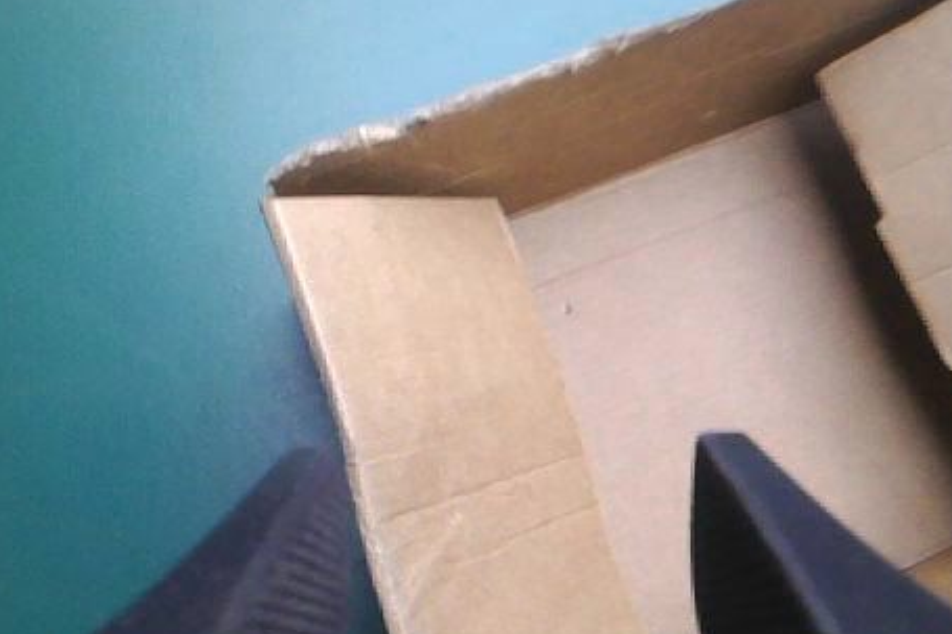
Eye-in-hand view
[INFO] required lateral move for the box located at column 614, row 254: Right.
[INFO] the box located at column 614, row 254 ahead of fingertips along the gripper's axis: 27.6 cm.
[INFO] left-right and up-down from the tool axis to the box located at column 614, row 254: 4.3 cm to the right, 7.5 cm down.
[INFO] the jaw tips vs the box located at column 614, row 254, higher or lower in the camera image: Lower.
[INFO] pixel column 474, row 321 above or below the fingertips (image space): Above.
